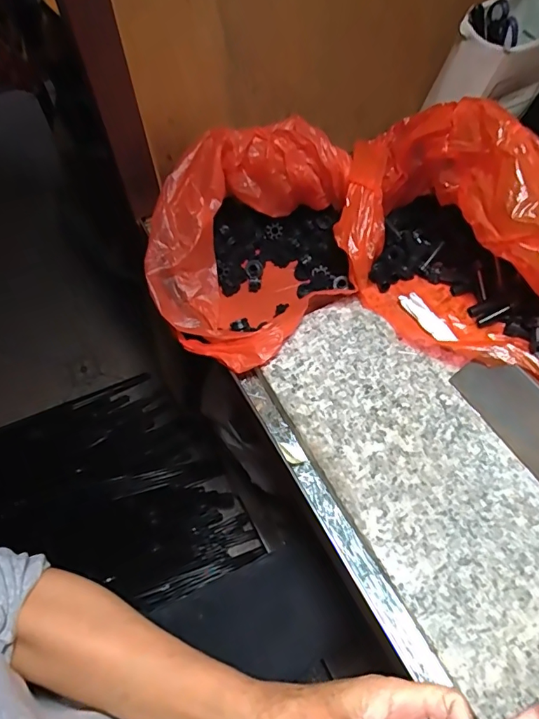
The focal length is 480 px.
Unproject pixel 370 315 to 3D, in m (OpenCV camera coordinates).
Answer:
(0.099, -0.043, 0.469)

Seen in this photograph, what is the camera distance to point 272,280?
1.750 feet

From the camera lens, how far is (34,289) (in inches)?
56.04

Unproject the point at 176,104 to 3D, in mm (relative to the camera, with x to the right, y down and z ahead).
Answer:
(-95, -260, 490)

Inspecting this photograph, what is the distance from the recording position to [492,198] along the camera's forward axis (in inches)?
14.70

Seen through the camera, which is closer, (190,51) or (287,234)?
(190,51)

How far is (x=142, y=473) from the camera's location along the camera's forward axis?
3.561ft

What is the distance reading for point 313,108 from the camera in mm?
564

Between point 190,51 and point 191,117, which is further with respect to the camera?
point 191,117

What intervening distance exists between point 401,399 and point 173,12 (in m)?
0.40

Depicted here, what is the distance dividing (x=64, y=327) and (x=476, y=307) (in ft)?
4.22

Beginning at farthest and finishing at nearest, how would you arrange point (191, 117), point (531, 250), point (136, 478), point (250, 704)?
point (136, 478) > point (191, 117) > point (531, 250) > point (250, 704)

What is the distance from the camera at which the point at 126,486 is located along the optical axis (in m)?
1.07

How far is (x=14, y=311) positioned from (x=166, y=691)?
1392 millimetres

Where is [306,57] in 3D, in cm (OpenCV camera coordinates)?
(4.0, -32.3, 51.4)

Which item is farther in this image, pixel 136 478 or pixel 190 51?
pixel 136 478

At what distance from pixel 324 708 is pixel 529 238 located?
13.29 inches

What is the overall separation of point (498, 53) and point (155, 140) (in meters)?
0.37

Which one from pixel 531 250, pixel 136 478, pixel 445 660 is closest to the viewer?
pixel 445 660

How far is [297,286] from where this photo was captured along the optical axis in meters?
0.52

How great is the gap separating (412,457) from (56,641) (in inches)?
10.99

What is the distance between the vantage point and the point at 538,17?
0.55 m

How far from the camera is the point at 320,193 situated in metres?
0.48
